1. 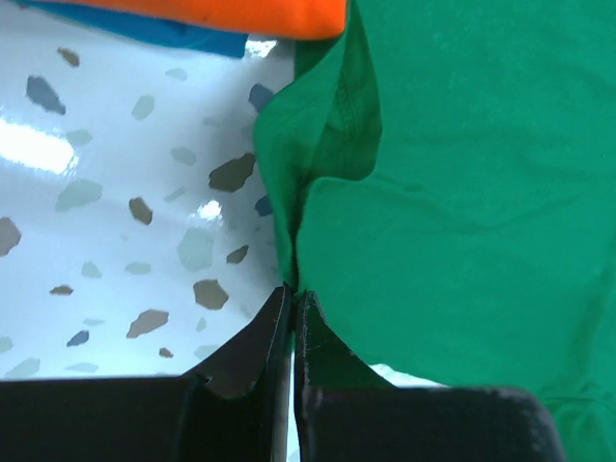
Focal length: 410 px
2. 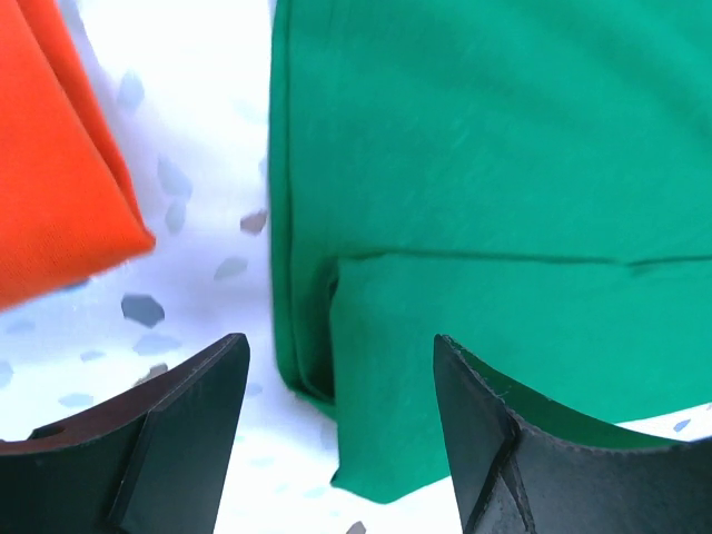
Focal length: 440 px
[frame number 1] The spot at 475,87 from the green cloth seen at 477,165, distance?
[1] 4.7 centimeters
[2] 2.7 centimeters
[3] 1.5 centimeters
[1]
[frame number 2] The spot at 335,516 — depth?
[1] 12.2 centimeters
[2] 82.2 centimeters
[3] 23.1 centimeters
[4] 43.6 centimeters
[3]
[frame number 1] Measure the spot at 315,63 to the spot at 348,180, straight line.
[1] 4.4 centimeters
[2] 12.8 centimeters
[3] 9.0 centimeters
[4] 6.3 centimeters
[4]
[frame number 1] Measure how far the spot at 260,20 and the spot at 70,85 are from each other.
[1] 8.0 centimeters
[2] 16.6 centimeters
[1]
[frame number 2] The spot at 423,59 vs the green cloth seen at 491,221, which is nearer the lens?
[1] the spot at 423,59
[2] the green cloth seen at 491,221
[1]
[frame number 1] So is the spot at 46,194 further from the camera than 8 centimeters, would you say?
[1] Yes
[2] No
[1]
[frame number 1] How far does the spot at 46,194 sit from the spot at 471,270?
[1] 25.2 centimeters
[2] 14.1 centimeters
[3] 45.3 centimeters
[1]
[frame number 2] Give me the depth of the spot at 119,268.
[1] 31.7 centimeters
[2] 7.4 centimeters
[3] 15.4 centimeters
[3]
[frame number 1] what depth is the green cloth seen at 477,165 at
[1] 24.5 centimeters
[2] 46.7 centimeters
[1]
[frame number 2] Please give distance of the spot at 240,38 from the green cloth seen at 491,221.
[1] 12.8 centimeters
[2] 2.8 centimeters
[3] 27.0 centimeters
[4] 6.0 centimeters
[1]
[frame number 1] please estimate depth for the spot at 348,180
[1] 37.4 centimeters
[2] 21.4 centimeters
[2]
